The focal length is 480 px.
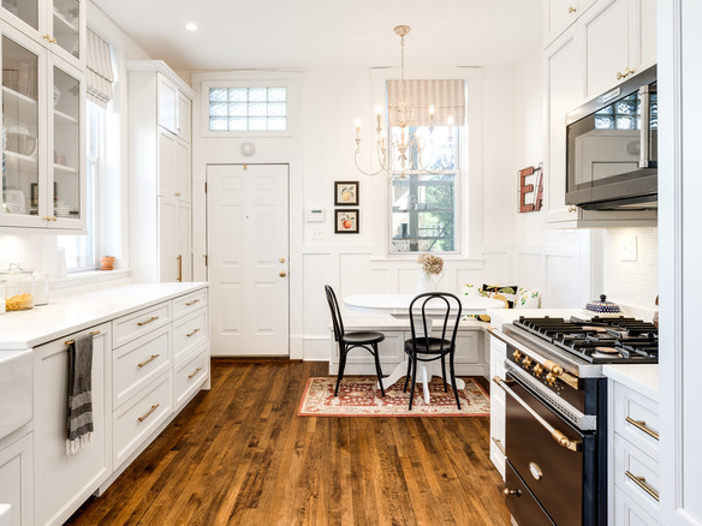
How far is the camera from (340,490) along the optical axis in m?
2.45

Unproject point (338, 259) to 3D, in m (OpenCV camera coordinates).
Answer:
(-0.14, -0.03, 5.12)

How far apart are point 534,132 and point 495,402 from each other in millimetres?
3076

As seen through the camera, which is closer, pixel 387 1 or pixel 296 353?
pixel 387 1

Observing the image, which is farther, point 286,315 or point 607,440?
point 286,315

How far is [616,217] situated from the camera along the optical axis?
2.15 meters

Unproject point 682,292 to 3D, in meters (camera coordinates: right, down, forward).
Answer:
(0.66, 0.06, 0.97)

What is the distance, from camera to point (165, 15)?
384 cm

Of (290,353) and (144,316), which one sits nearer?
(144,316)

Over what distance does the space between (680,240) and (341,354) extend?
10.3 feet

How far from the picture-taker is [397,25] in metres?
4.08

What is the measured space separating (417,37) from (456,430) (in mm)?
3343

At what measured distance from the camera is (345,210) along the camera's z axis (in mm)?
5113

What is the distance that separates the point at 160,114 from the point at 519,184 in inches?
139

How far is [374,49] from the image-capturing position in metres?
4.60

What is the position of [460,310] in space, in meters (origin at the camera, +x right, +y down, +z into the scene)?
(0.82, 0.36, 3.61)

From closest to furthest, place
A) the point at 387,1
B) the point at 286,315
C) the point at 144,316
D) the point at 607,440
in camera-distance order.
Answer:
the point at 607,440, the point at 144,316, the point at 387,1, the point at 286,315

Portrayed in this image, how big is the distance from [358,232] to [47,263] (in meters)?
2.92

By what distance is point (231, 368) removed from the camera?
4901 millimetres

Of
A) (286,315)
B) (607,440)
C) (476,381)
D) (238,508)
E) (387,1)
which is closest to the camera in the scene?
(607,440)

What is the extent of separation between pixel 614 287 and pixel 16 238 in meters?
3.34

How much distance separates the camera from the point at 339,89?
5.10 metres

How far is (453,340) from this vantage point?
3684mm
